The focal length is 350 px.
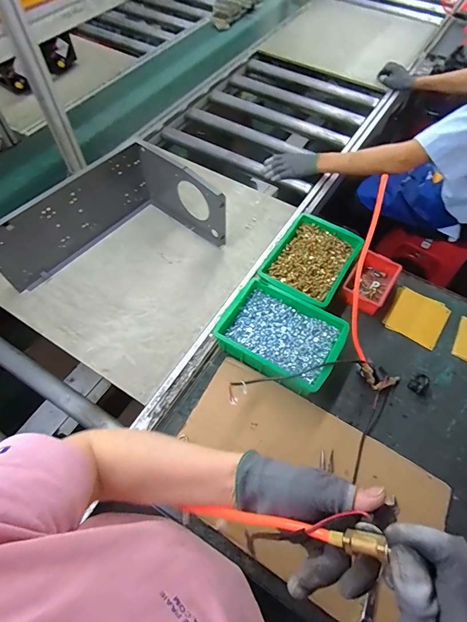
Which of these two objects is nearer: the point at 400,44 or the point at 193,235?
the point at 193,235

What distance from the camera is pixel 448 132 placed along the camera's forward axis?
879mm

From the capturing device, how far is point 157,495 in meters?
0.369

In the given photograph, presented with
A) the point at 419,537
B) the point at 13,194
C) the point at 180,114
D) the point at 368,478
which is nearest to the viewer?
the point at 419,537

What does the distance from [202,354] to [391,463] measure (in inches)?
17.20

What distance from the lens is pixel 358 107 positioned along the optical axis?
4.489ft

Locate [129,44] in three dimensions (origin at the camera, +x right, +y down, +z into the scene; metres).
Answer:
(-0.475, -1.211, 1.585)

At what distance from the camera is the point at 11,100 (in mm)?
1236

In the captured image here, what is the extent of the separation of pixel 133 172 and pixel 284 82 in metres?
0.883

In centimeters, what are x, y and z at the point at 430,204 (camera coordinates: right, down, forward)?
(66.5, -36.1, 118.1)

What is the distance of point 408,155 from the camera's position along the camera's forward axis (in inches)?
36.87

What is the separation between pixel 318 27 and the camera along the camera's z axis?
1589 millimetres

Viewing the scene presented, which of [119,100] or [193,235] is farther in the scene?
[119,100]

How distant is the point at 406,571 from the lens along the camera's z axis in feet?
0.754

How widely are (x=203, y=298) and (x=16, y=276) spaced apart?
446mm

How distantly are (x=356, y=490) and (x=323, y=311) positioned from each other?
20.89 inches

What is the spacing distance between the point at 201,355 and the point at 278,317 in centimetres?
19.5

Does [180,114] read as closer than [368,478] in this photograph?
No

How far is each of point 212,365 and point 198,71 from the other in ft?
4.677

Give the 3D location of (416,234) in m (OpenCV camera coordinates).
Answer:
(0.669, -0.282, 1.277)

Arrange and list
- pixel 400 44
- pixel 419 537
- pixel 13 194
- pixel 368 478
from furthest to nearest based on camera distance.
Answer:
pixel 400 44 > pixel 13 194 > pixel 368 478 > pixel 419 537

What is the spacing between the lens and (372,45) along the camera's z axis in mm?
1614

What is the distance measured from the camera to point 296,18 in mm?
1616
